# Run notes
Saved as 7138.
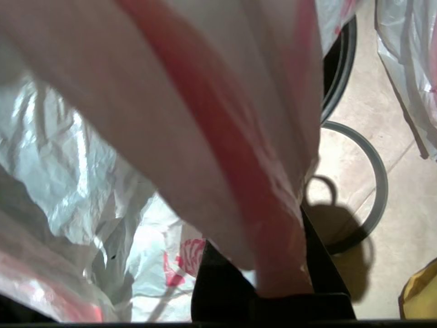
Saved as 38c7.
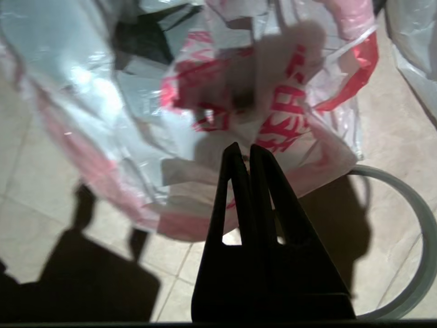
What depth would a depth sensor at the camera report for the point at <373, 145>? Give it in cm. 40.9 cm
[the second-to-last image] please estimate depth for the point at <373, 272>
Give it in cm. 54.5 cm
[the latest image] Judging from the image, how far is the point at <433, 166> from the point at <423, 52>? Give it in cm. 16.0 cm
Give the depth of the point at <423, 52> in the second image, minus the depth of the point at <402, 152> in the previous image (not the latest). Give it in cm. -16.3 cm
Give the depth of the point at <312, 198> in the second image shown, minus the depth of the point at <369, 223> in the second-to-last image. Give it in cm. -11.2 cm
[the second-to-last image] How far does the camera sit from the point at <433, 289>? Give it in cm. 47.3 cm
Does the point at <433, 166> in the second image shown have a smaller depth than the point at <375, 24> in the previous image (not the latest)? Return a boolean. True
